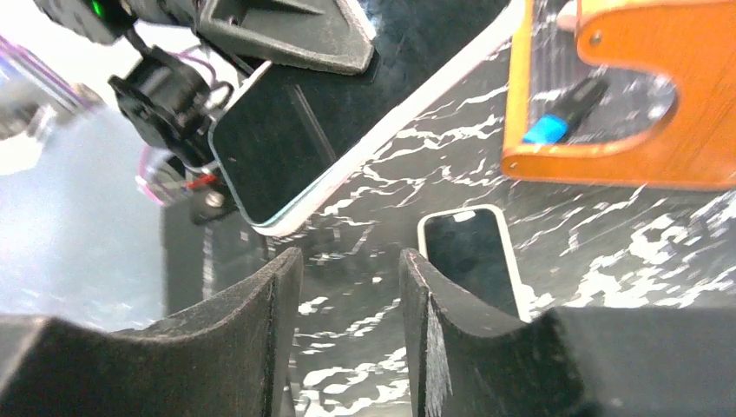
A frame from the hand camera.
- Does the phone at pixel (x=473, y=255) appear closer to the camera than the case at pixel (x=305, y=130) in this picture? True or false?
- false
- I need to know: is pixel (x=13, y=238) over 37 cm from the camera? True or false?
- true
